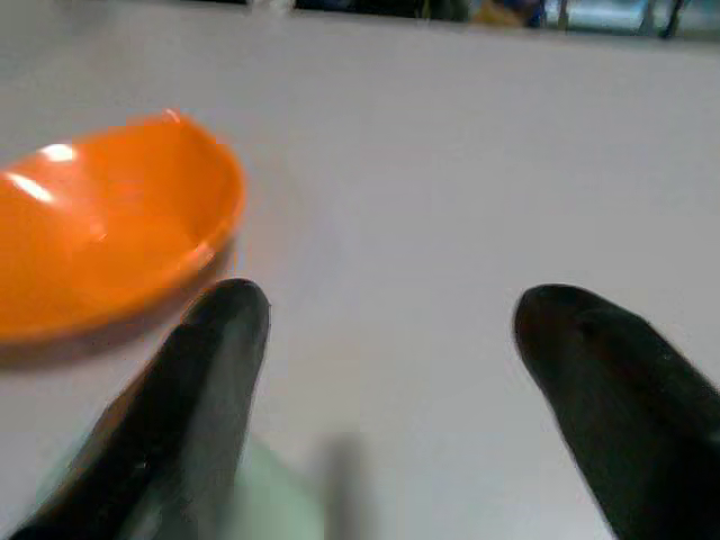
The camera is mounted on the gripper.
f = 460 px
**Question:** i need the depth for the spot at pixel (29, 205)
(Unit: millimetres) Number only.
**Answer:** 312

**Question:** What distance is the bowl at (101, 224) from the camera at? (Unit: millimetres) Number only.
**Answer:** 329

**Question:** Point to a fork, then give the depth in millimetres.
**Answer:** no fork visible

